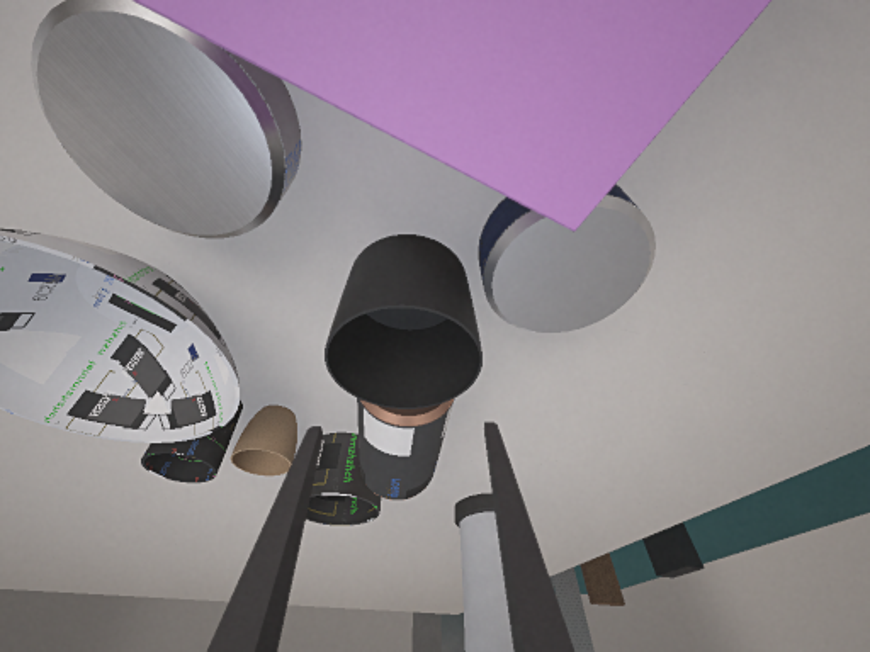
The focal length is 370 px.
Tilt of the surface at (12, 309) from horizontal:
46 degrees
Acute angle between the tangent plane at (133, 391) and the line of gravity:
41 degrees
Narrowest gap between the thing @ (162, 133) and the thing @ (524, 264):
9.6cm
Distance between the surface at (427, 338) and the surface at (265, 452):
19.2cm
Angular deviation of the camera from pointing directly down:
44 degrees
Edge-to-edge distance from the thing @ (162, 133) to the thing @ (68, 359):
2.2cm
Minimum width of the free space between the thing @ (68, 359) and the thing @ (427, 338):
5.2cm
